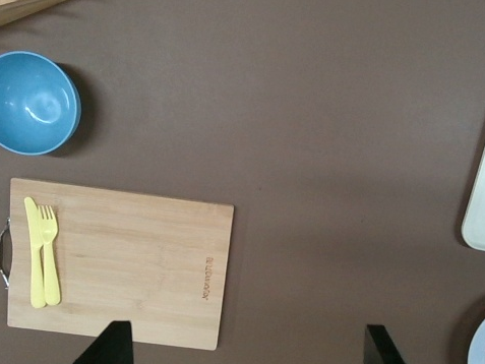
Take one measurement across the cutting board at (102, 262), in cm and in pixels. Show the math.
Actual size ≈ 32.4 cm
Edge pixels: (12, 252), (224, 277)
Apparent size = sqrt((224 - 12)^2 + (277 - 252)^2) = 213 px
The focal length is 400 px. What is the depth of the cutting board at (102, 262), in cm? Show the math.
Depth = focal length * actual size / apparent size = 400 * 32.4 / 213 = 60.8 cm
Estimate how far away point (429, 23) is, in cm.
57.2
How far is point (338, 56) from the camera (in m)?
0.575
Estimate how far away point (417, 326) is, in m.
0.652
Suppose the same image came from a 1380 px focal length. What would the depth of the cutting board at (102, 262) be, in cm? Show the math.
Depth = focal length * actual size / apparent size = 1380 * 32.4 / 213 = 209.9 cm
